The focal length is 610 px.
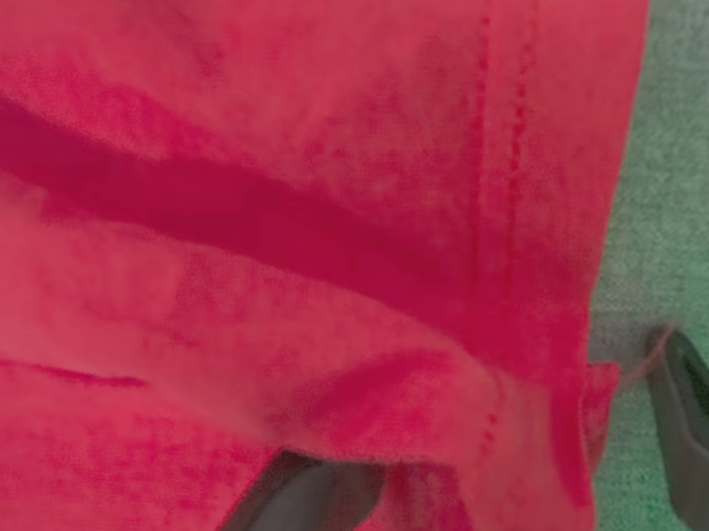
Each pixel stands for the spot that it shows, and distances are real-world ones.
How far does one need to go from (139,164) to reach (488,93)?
51 millimetres

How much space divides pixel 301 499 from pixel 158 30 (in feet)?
0.203

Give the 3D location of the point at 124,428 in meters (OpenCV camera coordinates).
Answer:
(-0.037, 0.027, 0.115)

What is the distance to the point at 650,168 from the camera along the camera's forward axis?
0.075 meters

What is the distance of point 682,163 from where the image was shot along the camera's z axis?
0.241ft

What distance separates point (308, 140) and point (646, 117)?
1.80 inches

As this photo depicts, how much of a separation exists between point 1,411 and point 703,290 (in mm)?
117

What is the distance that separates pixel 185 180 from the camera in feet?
0.311

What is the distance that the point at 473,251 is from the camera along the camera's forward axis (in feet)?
0.280

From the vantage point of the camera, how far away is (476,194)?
0.081m

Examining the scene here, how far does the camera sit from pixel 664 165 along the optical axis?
74 millimetres

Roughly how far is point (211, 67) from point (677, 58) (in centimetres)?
6.1

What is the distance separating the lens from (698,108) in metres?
0.071

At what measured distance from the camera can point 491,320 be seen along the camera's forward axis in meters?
0.086

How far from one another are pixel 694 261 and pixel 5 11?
9.8cm

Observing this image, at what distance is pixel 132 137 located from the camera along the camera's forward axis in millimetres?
95

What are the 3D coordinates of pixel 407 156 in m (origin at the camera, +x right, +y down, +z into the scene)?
(0.007, -0.015, 0.083)

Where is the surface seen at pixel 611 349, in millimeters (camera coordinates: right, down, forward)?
(37, 13, 85)
